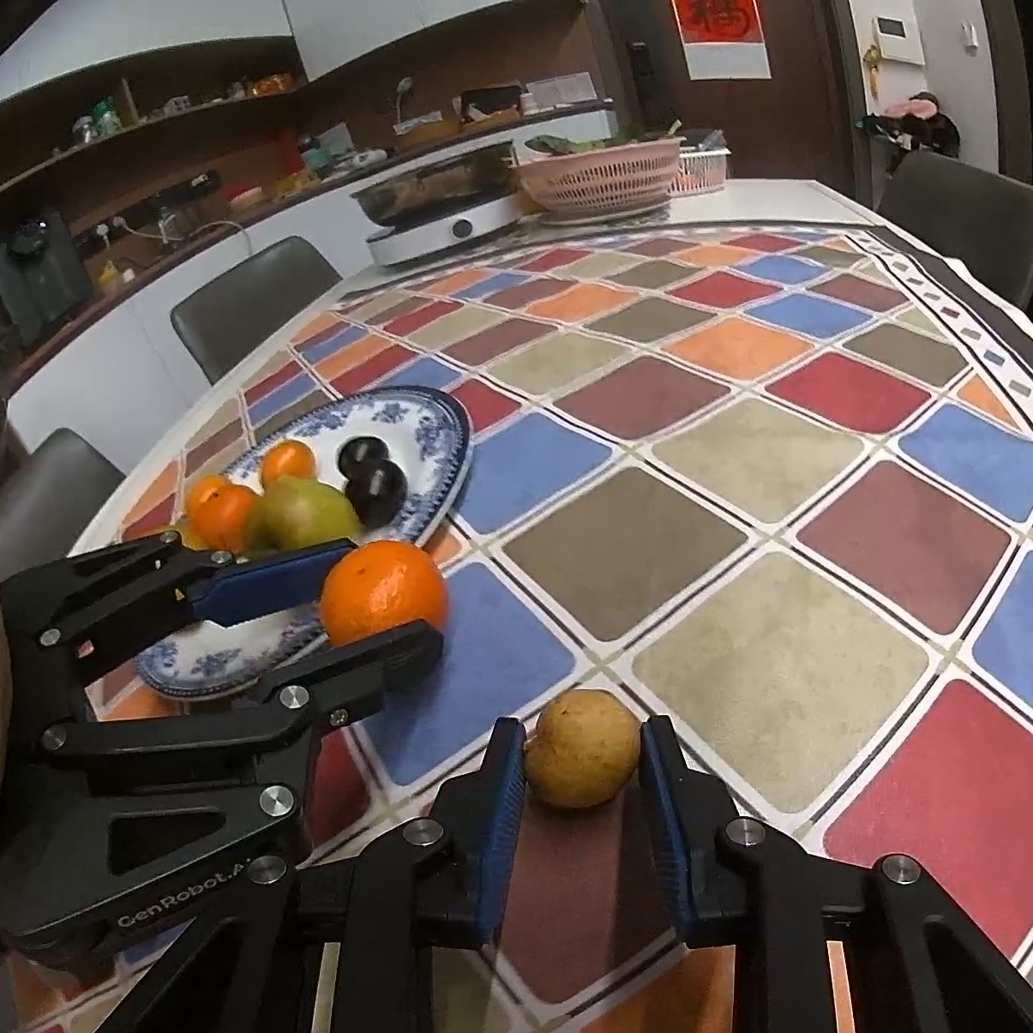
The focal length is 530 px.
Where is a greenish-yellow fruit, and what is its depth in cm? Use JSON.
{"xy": [585, 744], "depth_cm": 10.9}
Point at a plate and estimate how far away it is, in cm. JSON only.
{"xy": [423, 427], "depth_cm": 25.7}
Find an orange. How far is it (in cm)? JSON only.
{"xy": [381, 585], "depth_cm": 14.1}
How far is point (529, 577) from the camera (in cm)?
18.7
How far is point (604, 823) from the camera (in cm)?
12.6
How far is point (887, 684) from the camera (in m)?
0.132
